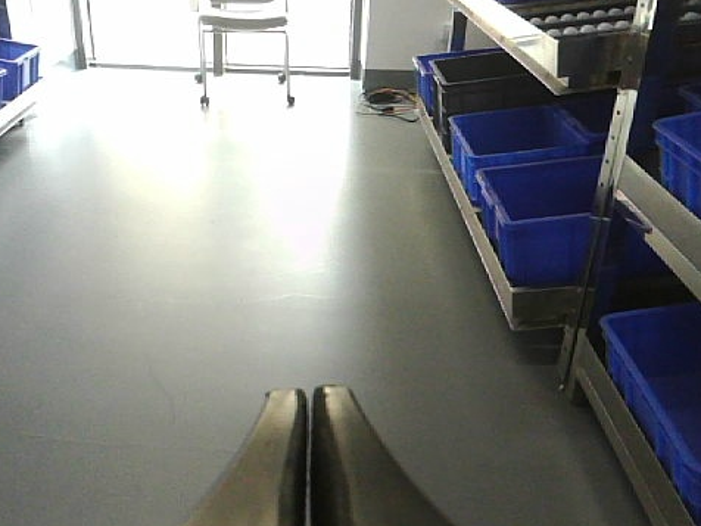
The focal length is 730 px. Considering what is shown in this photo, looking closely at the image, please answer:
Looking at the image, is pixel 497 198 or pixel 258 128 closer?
pixel 497 198

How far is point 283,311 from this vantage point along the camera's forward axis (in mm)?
1997

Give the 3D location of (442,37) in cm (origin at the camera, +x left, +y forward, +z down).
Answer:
(-51.3, 413.9, -126.8)

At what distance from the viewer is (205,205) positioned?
104.56 inches

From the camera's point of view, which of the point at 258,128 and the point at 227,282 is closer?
the point at 227,282

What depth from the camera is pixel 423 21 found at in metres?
4.098

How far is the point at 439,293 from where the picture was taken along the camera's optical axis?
2113mm

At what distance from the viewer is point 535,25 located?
165.7cm

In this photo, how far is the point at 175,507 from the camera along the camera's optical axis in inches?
53.06

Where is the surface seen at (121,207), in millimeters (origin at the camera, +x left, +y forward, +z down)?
(836, 2616, -205)

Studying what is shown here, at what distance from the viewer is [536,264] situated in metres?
1.683

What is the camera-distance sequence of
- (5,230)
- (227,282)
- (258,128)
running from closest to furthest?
(227,282) < (5,230) < (258,128)

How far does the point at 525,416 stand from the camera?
1.627 metres

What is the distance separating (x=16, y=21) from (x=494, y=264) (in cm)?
266.6

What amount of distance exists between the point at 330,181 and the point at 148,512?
1.767 m

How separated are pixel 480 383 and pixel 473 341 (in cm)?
17.9

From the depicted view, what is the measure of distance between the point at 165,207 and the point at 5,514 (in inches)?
58.17

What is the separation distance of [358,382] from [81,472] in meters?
0.640

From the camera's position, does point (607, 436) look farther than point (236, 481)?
Yes

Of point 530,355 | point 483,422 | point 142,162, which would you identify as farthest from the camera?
point 142,162

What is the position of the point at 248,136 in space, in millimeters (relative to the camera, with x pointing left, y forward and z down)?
(482, 3402, -597)

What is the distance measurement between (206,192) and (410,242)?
33.68 inches

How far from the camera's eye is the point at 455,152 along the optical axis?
7.663ft
